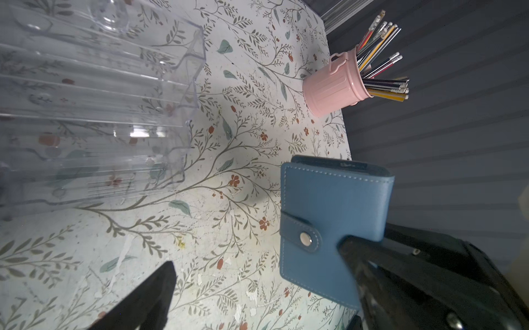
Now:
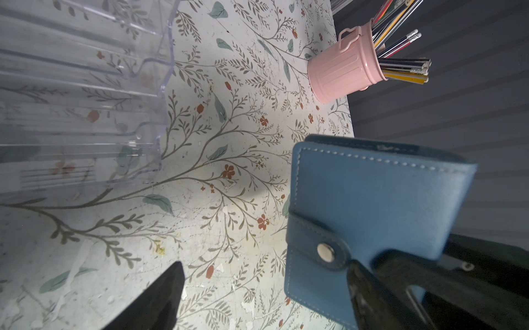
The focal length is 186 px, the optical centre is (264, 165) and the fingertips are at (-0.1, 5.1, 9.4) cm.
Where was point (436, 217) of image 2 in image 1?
[376, 212]
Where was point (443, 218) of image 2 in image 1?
[378, 213]
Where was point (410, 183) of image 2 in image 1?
[356, 190]
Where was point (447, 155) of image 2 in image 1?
[383, 170]
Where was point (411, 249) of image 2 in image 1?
[361, 234]
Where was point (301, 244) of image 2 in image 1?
[288, 234]
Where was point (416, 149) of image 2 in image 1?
[365, 166]
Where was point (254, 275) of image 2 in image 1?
[257, 269]
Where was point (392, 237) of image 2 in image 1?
[348, 226]
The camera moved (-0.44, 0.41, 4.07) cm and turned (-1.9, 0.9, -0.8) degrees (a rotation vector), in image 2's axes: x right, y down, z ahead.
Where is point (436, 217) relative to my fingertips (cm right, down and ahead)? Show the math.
Match in image 1: (376, 212)
Lens distortion: small
Corrected for the turn = (376, 212) rotated by (1.9, -0.9, 0.8) degrees = (371, 207)
Parallax in x = 371 - 436 = -65 px
Pixels from centre = 371 - 264 = 107 px
Depth = (focal length * move right - pixels from centre * move ahead) / parallax = (186 * (-0.44) - 107 * 4.07) / (-65) = (-81.84 - 435.49) / (-65) = -517.33 / (-65) = 8.0 cm
Right of the camera = (x - centre x) * depth / focal length = (436 - 264) * 8.0 / 186 = 7.4 cm
Down from the camera = (y - centre y) * depth / focal length = (217 - 165) * 8.0 / 186 = 2.2 cm
Offset = (right, down, depth) - fingertips = (7.4, 2.2, 8.0) - (-0.1, 5.1, 9.4) = (7.5, -2.9, -1.4) cm
Between the fingers? no
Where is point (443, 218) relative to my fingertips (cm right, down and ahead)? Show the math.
Match in image 1: (378, 213)
Lens distortion: small
Corrected for the turn = (378, 213) rotated by (1.9, -0.9, 0.8) degrees = (373, 208)
Parallax in x = 373 - 443 = -70 px
Pixels from centre = 373 - 264 = 109 px
Depth = (focal length * move right - pixels from centre * move ahead) / parallax = (186 * (-0.44) - 109 * 4.07) / (-70) = (-81.84 - 443.63) / (-70) = -525.47 / (-70) = 7.5 cm
Right of the camera = (x - centre x) * depth / focal length = (443 - 264) * 7.5 / 186 = 7.2 cm
Down from the camera = (y - centre y) * depth / focal length = (218 - 165) * 7.5 / 186 = 2.1 cm
Offset = (right, down, depth) - fingertips = (7.2, 2.1, 7.5) - (-0.1, 5.1, 9.4) = (7.3, -3.0, -1.9) cm
Between the fingers? no
